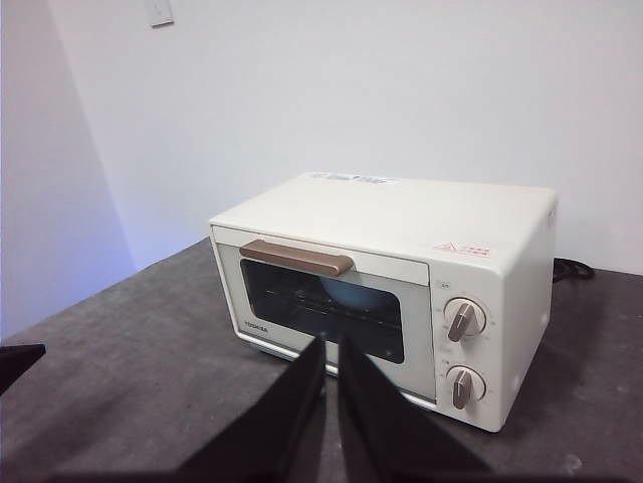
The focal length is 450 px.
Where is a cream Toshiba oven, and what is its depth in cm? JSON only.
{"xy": [429, 271], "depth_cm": 40.2}
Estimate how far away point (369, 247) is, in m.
0.436
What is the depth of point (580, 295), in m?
0.670
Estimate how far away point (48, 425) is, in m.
0.557
